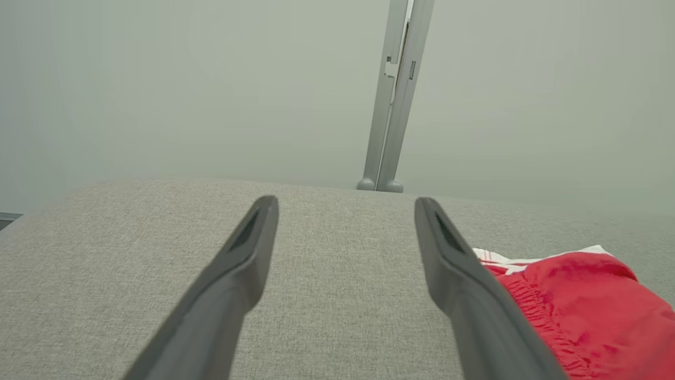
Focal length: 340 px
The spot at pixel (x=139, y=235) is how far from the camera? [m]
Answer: 0.321 meters
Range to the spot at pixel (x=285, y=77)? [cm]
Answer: 66.5 centimeters
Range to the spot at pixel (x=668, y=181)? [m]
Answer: 0.793 meters
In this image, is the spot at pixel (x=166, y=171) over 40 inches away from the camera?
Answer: no
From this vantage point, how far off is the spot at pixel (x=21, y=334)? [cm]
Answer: 22.1 centimeters
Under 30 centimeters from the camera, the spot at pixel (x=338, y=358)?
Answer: yes
